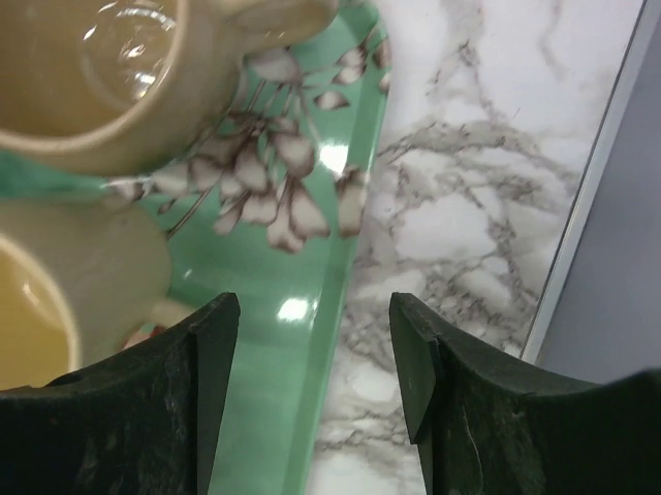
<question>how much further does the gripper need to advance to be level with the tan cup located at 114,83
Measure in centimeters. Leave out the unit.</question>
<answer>10.5</answer>
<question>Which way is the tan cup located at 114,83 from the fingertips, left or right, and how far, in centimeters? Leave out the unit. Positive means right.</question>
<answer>-9.6</answer>
